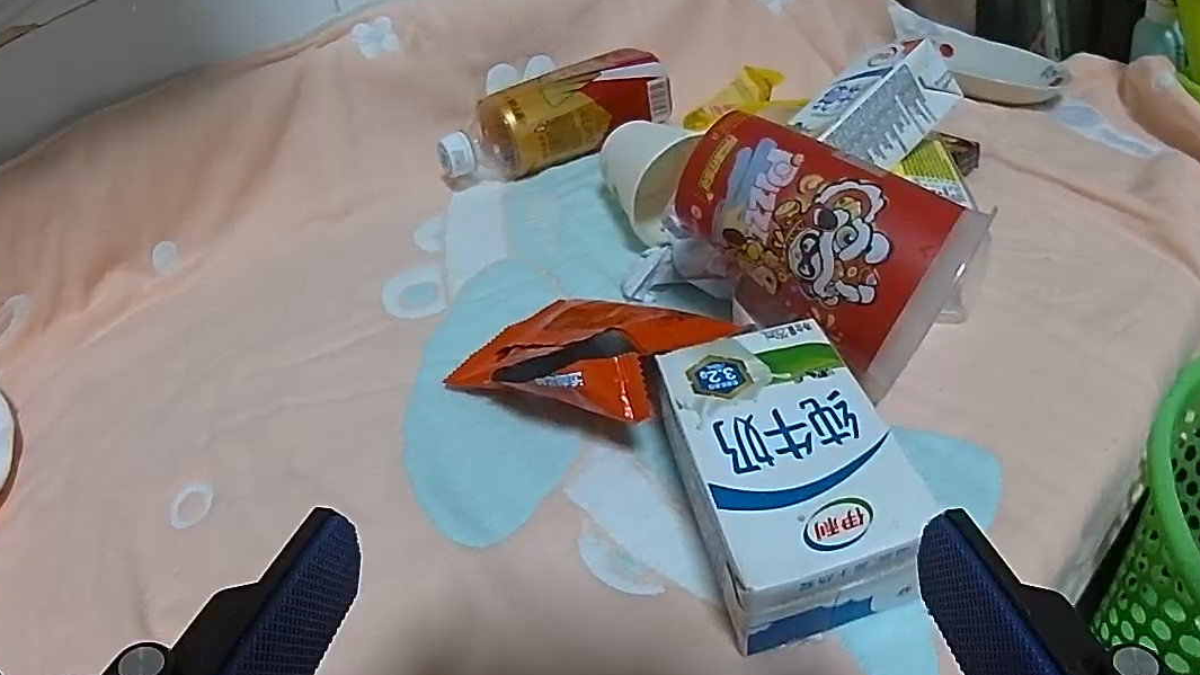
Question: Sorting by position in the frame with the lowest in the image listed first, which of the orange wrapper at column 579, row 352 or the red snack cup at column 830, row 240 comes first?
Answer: the orange wrapper

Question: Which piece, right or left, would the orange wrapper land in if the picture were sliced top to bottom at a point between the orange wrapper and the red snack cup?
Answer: left

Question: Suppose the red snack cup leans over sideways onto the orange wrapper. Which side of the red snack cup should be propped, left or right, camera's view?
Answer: left

